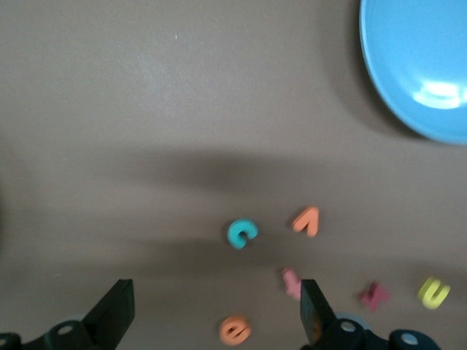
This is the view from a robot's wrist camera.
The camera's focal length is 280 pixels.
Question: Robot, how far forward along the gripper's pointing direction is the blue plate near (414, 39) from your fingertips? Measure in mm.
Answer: 88 millimetres

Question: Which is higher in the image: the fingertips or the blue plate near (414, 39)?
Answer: The blue plate near (414, 39)

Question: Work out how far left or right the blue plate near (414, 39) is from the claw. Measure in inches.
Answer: Right by 6.3 inches

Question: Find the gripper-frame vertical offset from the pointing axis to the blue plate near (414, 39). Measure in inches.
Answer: Up by 6.8 inches

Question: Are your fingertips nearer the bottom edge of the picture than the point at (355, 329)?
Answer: No

